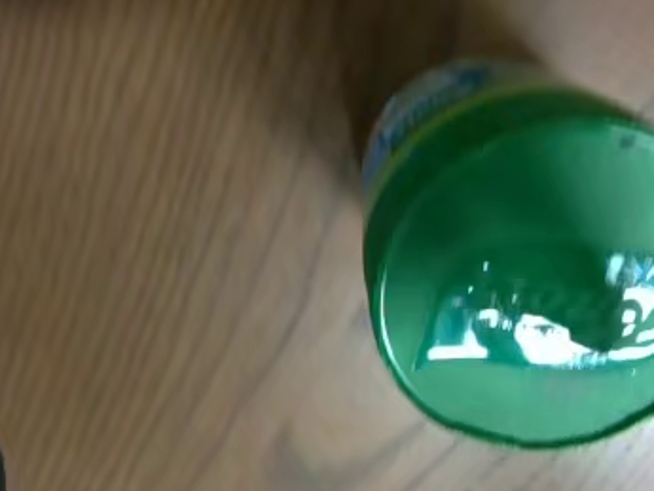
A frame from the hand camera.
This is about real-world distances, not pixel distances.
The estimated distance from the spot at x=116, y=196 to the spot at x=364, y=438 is 12.0 cm.
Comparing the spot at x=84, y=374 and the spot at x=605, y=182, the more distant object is the spot at x=84, y=374.
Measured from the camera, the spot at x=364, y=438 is 22.3 cm away.
